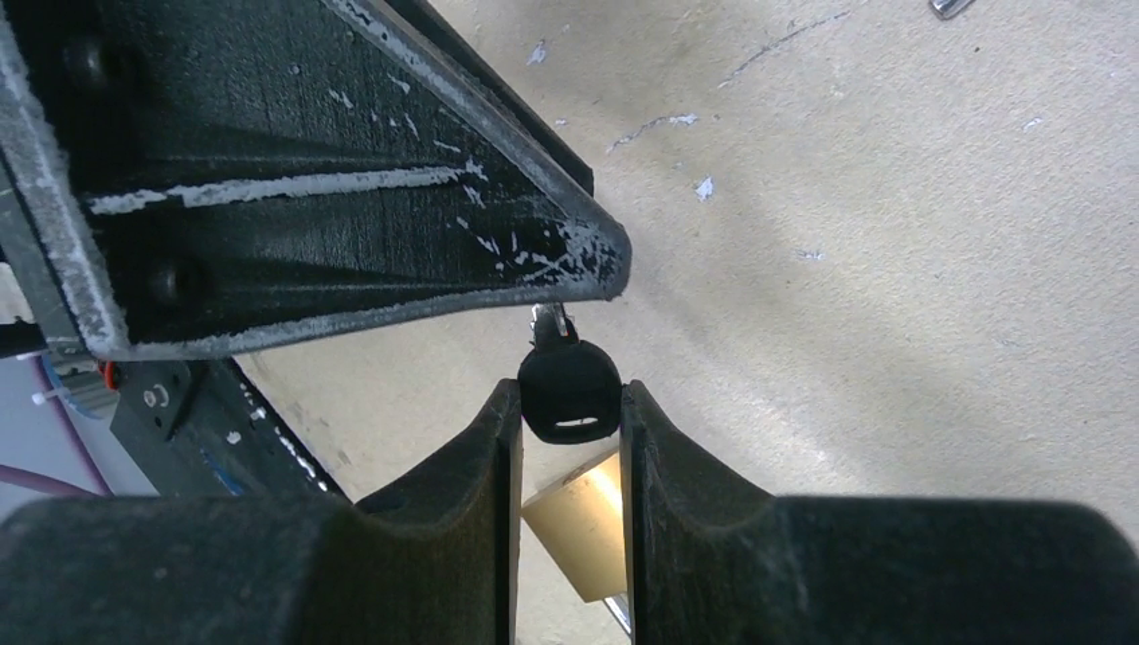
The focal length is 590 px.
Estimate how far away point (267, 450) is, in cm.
31.0
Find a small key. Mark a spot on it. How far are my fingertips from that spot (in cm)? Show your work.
Where the fingertips would meet: at (573, 391), depth ≈ 15.0 cm
Small key: at (567, 372), depth ≈ 14.3 cm
Ahead = object depth − fingertip depth = 14.3 − 15.0 = -0.7 cm
Right of the fingertips ≈ -0.2 cm
Down from the fingertips ≈ -0.5 cm
Distance = √(ahead² + right² + down²) = √((-0.7)² + (-0.2)² + (-0.5)²) = 0.9 cm
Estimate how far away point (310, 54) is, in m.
0.082
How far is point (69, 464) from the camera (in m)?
0.401
